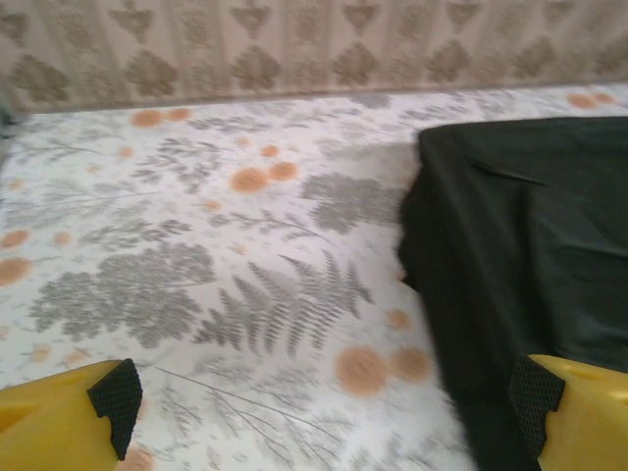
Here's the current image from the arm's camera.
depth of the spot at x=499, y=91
56.6 centimetres or so.

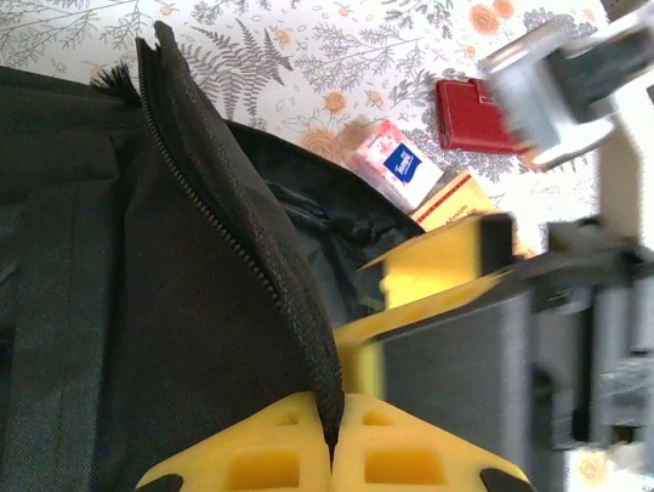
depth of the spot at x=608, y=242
13.5 centimetres or so.

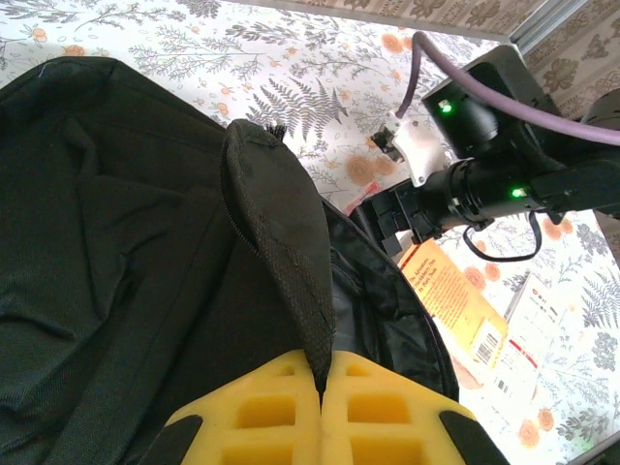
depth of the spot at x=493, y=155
29.0 centimetres or so.

